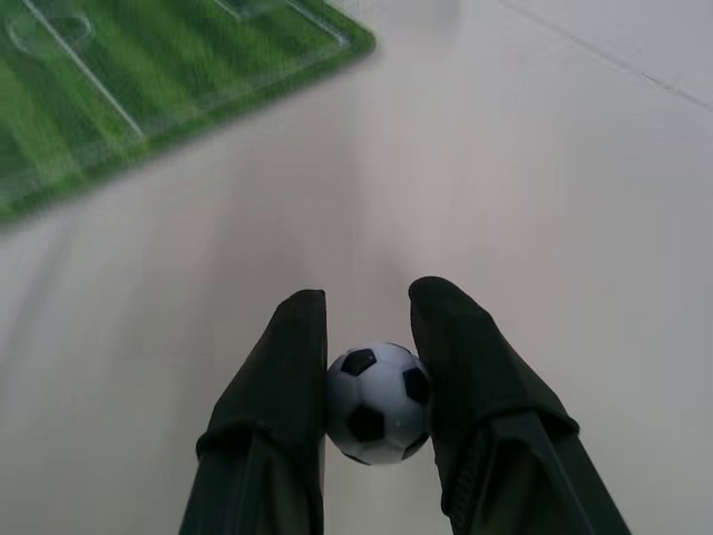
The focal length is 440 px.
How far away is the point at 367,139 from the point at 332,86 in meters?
0.03

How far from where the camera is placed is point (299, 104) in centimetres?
18.3

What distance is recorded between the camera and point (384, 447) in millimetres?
76

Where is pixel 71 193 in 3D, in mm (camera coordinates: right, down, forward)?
(-97, -26, 152)

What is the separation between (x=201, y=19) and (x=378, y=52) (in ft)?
0.28

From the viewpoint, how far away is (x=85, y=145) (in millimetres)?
165

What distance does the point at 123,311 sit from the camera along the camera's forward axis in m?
0.13

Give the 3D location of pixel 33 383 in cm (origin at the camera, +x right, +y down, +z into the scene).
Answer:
(-8.7, 3.2, 12.0)

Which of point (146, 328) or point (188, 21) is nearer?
point (146, 328)

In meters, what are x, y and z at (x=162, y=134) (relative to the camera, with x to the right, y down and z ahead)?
(-0.073, -0.051, 0.169)

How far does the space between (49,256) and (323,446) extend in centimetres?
12.1

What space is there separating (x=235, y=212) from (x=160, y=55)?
0.09m

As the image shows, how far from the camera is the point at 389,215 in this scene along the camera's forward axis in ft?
0.51

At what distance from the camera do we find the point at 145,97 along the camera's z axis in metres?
0.18

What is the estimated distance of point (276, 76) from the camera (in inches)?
7.42

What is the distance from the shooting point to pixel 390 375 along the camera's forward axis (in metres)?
0.08

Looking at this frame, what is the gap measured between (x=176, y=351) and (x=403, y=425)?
0.08 m

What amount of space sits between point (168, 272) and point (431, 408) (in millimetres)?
97

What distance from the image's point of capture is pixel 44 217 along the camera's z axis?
0.481 ft

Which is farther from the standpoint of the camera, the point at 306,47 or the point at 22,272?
the point at 306,47
